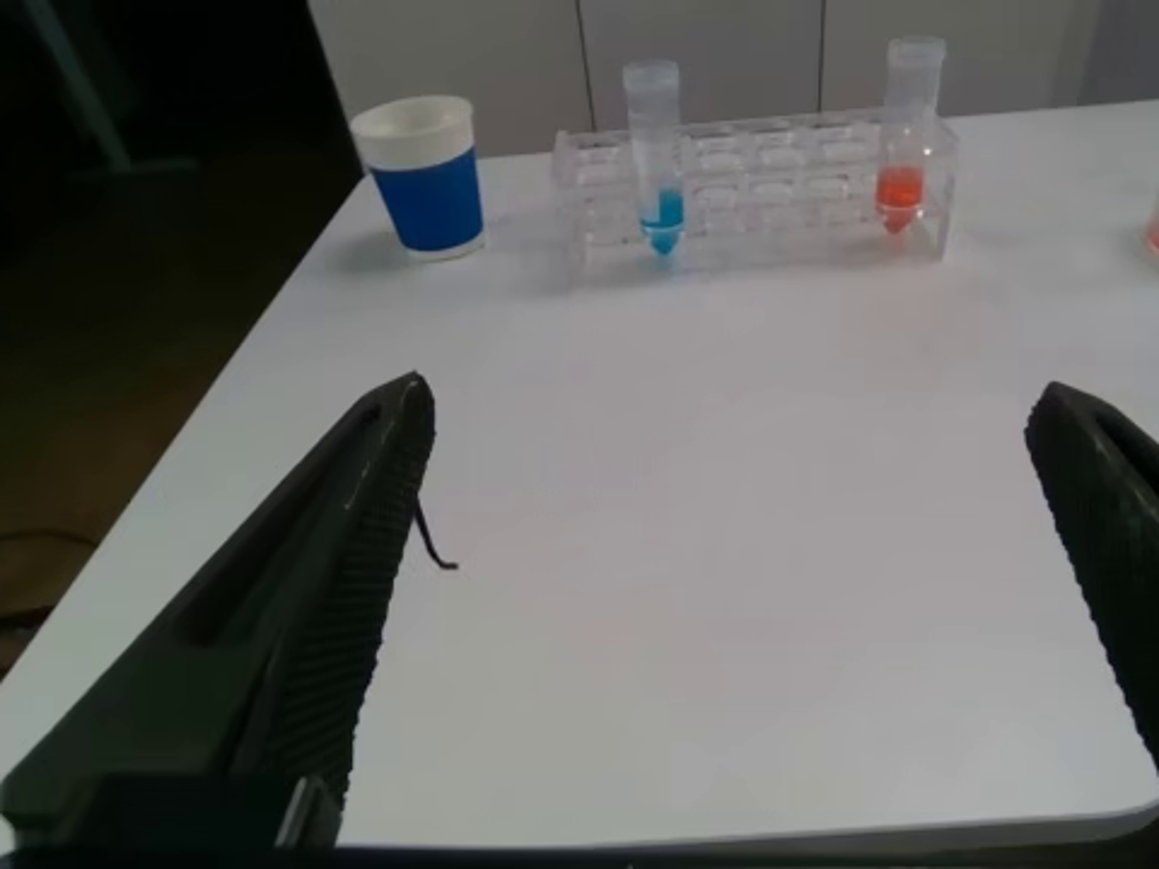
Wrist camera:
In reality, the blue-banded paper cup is 63 millimeters wide.
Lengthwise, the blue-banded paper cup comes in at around 106 millimeters.
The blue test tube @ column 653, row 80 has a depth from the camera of 436 millimeters.
